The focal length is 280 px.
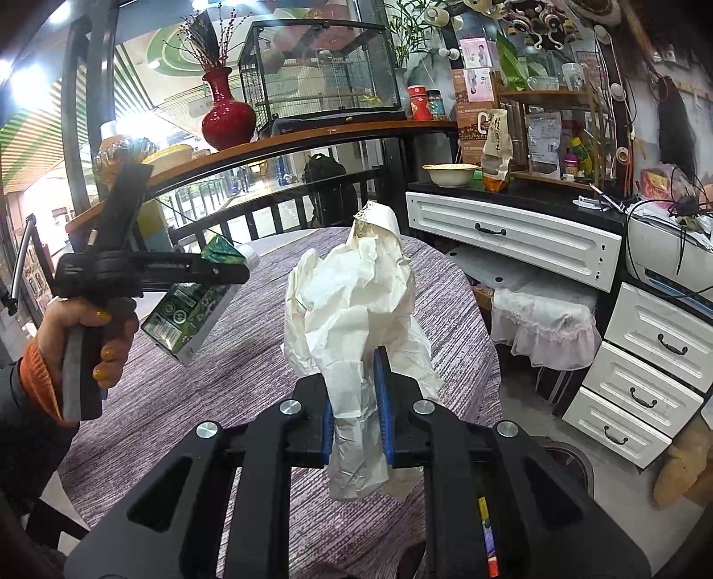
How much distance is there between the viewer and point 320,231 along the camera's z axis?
0.705m

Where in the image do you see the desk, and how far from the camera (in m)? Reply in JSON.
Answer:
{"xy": [248, 356], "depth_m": 0.299}

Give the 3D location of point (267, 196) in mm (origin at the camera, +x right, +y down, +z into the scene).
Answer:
(-468, -479, 1314)

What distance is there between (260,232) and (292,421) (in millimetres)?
1436

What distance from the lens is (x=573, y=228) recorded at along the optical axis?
50.0 centimetres

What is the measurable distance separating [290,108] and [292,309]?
1.035 metres

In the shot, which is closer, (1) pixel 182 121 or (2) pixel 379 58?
(2) pixel 379 58

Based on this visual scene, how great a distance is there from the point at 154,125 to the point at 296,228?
13.062 ft

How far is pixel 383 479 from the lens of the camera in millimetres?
87

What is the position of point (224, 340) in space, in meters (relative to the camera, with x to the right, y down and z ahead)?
(-0.179, 0.069, 0.334)

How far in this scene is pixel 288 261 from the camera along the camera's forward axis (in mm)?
546

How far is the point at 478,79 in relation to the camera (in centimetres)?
73.7

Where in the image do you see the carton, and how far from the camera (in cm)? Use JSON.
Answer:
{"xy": [196, 302], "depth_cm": 20.4}

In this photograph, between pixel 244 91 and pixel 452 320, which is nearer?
pixel 452 320

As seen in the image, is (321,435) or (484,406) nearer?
(321,435)

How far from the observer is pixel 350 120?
87.8 cm

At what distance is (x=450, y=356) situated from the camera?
0.249 meters

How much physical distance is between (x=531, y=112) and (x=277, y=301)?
95.6cm

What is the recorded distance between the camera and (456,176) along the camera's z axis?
0.797m
